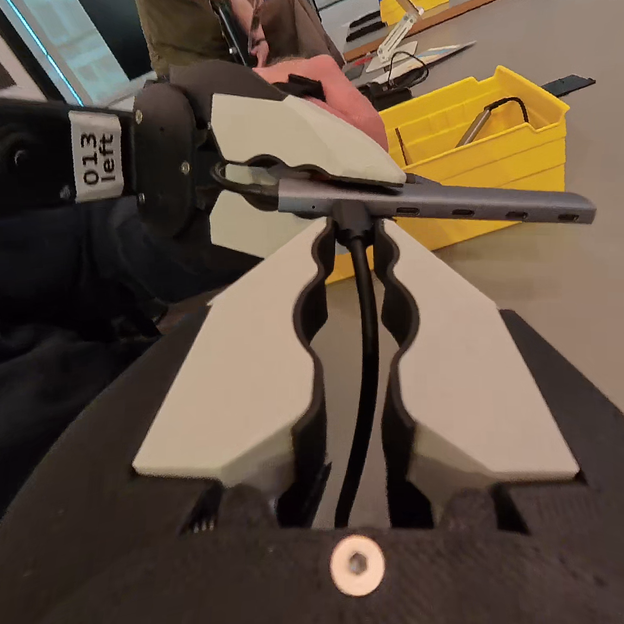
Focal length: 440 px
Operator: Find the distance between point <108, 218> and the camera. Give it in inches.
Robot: 17.1
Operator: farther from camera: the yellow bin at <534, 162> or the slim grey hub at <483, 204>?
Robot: yellow bin
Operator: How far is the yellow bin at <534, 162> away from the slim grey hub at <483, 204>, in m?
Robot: 0.273
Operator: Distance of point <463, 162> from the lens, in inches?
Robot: 14.4
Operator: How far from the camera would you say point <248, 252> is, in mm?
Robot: 196
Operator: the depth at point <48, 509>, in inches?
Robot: 2.6
